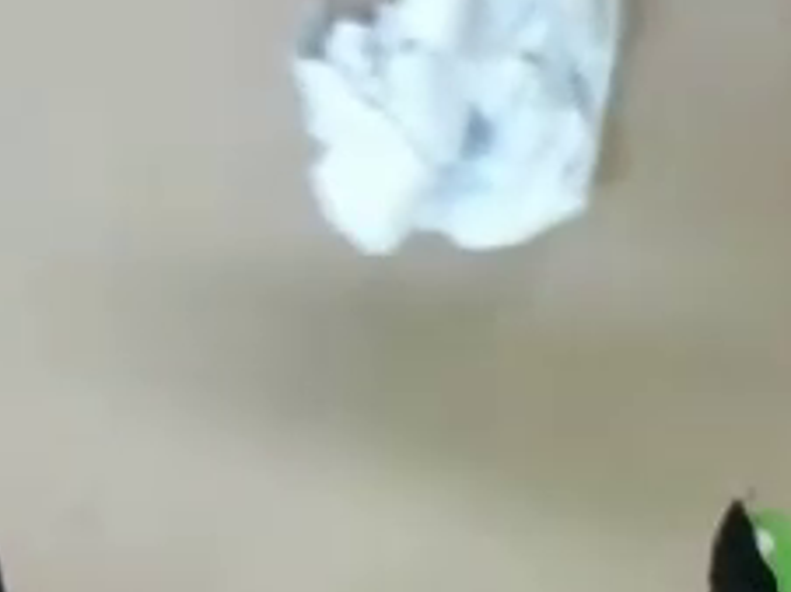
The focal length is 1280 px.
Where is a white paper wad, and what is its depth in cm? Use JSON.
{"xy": [470, 75], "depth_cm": 19.9}
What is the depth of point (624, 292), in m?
0.22
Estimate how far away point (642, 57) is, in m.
0.21
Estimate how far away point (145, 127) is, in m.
0.24
